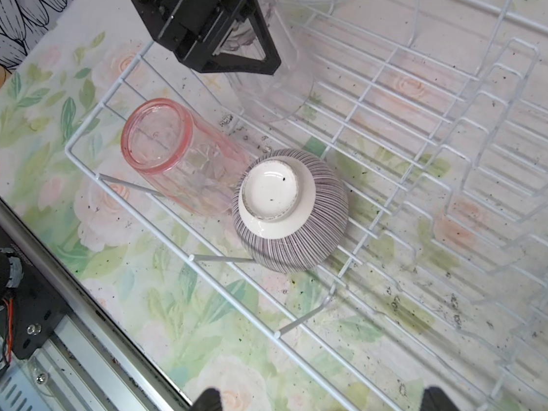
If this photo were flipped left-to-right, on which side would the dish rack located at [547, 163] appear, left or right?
left
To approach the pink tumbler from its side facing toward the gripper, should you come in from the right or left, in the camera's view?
right
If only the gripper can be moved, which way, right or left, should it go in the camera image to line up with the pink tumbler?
left
